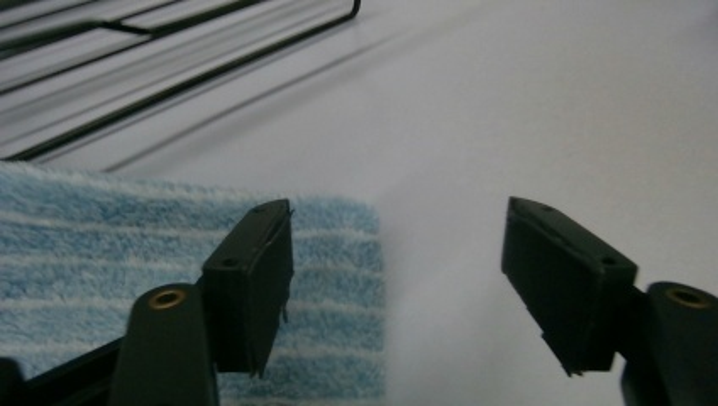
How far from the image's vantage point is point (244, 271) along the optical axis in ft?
0.21

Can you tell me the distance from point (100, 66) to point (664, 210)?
0.30 metres

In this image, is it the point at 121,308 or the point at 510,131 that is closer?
the point at 121,308

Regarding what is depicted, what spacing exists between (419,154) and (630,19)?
214 millimetres

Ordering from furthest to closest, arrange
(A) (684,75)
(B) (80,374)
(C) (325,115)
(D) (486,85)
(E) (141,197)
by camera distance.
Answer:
(A) (684,75)
(D) (486,85)
(C) (325,115)
(E) (141,197)
(B) (80,374)

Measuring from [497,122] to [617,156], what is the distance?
0.07 m

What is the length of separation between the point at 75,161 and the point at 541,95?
9.61 inches

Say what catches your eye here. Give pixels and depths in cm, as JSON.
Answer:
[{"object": "towel", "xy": [104, 246], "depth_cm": 10.9}]

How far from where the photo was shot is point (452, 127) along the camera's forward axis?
0.20 meters

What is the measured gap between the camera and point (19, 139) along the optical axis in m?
0.17

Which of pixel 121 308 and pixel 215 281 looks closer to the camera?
pixel 215 281

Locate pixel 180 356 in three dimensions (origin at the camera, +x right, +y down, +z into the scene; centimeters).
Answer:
(-2.5, 2.2, 5.2)

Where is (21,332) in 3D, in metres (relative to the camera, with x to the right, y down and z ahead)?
(-0.097, 0.037, 0.104)

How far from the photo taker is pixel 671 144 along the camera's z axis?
0.679 feet

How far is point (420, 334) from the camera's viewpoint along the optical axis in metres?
0.14

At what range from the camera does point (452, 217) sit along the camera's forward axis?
170 mm

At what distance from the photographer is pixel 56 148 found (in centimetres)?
16.5

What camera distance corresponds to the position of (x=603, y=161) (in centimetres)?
19.6
